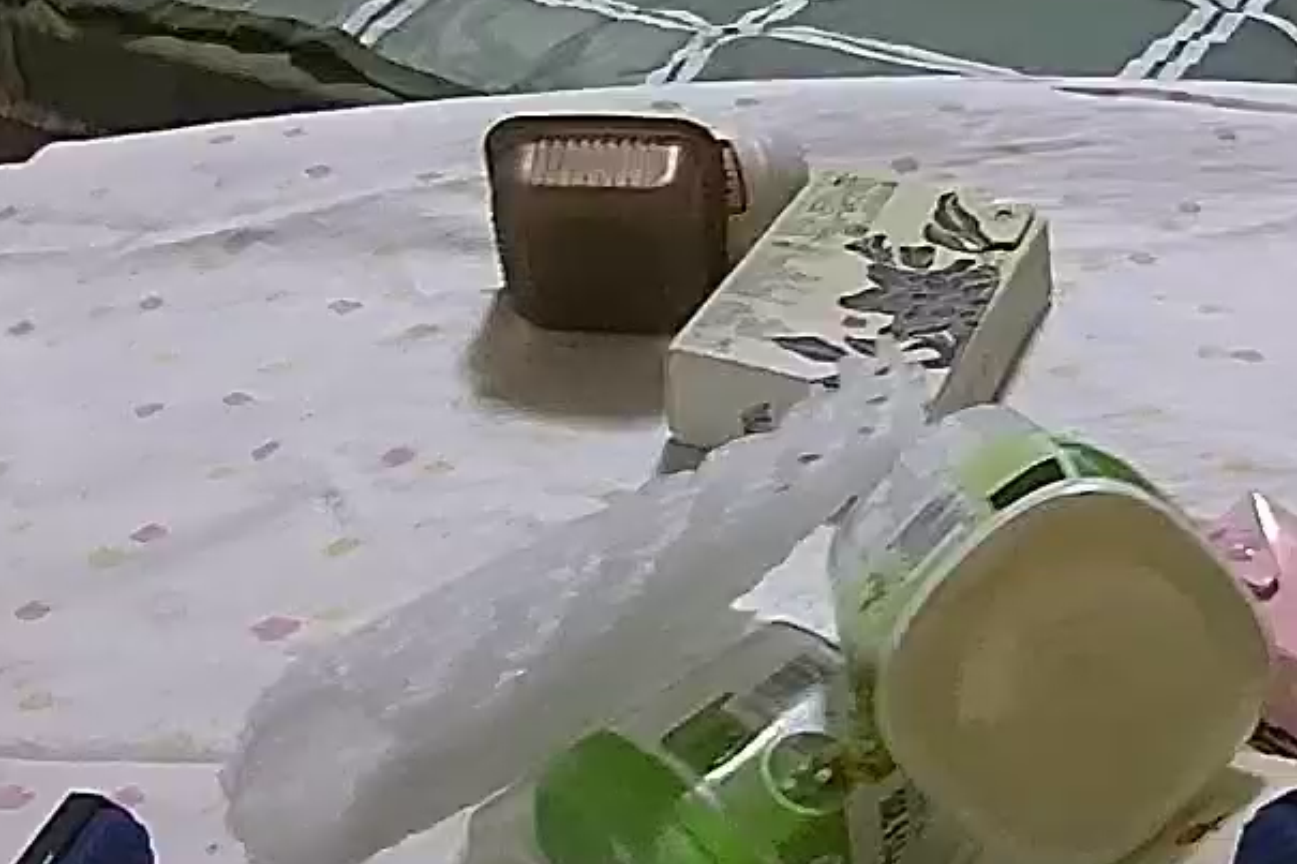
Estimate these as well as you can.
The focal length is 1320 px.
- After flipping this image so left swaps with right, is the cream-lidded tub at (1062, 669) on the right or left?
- Left.
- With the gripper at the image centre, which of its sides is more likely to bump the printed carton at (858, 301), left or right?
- Right.
